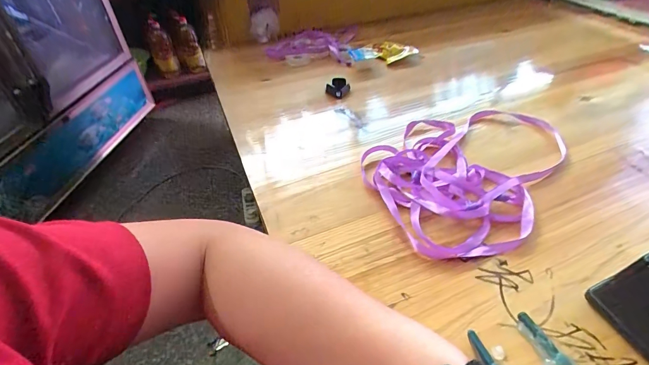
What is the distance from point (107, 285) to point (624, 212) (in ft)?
1.532

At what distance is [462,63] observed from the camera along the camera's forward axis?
686mm

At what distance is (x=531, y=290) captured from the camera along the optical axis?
0.304 metres

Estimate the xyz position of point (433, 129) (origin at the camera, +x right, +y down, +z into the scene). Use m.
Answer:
(0.148, -0.072, 0.477)

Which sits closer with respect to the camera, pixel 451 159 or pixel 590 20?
pixel 451 159

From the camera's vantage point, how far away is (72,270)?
20.3 centimetres

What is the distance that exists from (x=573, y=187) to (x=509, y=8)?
0.643 m

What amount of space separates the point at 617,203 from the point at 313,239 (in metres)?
0.323

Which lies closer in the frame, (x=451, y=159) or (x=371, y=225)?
(x=371, y=225)

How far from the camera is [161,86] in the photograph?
212.1 centimetres

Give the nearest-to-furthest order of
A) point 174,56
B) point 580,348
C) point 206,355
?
1. point 580,348
2. point 206,355
3. point 174,56

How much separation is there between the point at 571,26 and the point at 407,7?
0.350 meters

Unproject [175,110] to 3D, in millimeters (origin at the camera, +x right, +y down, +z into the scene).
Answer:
(-897, -435, 2098)

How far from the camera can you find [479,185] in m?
0.382

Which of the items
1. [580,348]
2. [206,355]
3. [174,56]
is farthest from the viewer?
[174,56]

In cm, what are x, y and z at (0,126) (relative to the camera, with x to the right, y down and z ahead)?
(-122.1, -21.1, 130.8)

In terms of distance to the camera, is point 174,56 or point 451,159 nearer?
point 451,159

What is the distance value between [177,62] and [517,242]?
2.496 meters

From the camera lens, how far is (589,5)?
0.775 m

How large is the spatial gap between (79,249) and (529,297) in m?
0.338

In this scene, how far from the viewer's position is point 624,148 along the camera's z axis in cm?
44.3

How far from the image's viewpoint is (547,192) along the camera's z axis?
38.6cm

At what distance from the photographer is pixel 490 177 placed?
1.287 feet
